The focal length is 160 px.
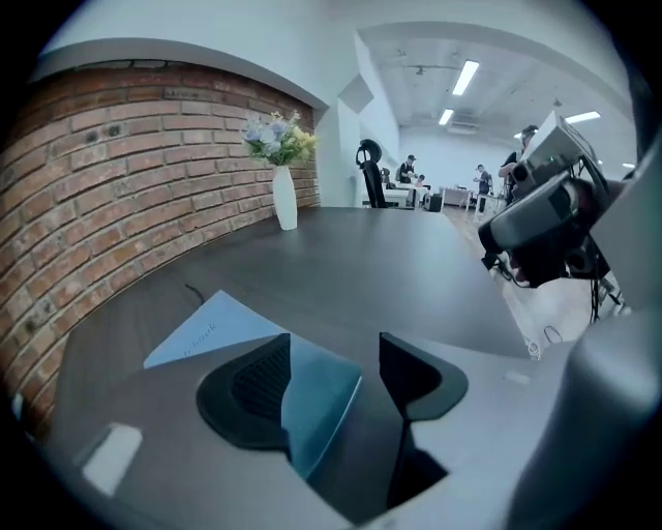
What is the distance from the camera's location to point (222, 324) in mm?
149

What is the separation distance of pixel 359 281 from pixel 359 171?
1227mm

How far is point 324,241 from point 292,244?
83 mm

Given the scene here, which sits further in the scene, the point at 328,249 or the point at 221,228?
the point at 221,228

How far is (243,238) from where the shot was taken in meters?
0.468

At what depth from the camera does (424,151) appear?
3.961m

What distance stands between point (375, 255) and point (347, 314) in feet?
0.554

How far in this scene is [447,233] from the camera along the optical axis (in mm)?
416

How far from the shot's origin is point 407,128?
151.64 inches

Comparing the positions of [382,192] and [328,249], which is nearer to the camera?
[328,249]

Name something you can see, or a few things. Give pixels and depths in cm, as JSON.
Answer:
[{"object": "notebook", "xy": [202, 330], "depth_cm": 14.0}]

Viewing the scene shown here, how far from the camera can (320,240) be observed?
40.4cm

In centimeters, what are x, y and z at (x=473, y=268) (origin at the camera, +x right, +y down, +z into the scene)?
(27.4, 1.2, 24.6)

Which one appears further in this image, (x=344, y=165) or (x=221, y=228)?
(x=344, y=165)

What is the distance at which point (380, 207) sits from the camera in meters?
0.879

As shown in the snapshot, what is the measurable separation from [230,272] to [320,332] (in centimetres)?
23.7

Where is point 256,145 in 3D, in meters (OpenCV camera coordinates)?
(-0.204, -0.311, 0.332)

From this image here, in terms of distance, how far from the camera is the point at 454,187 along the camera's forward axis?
4.048 metres
